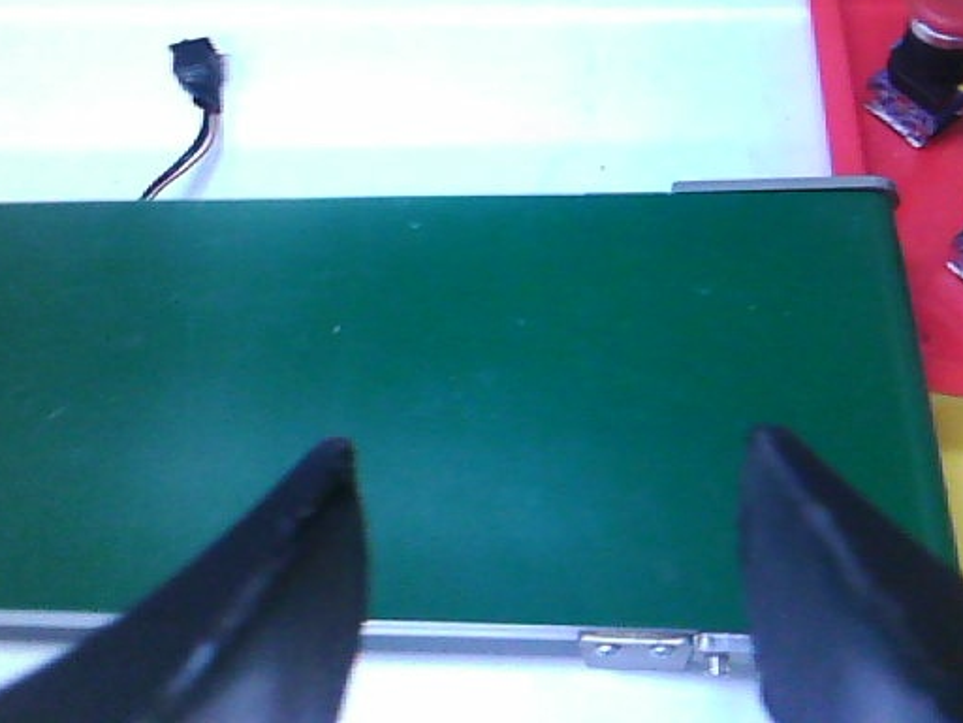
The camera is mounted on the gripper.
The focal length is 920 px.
Judging by the image, how wide do you think the small black connector @ (x=198, y=68) is, in m? around 0.021m
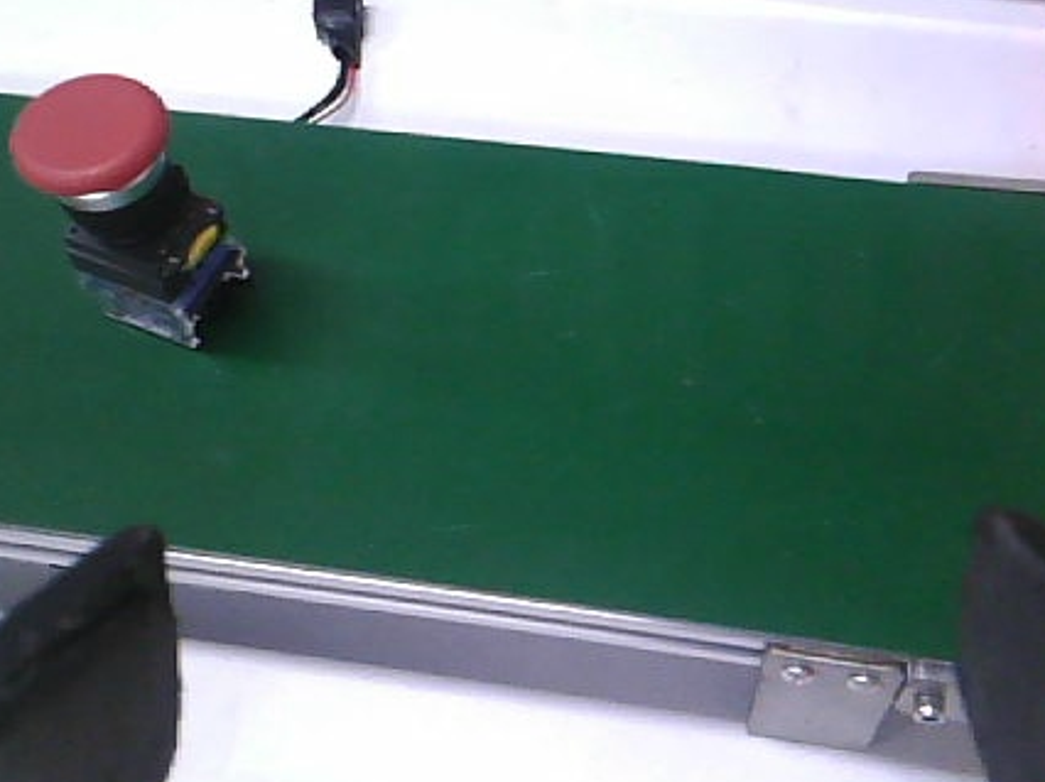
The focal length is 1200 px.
Judging by the image, how wide do you think the red button @ (x=91, y=131) is, in m? around 0.036m
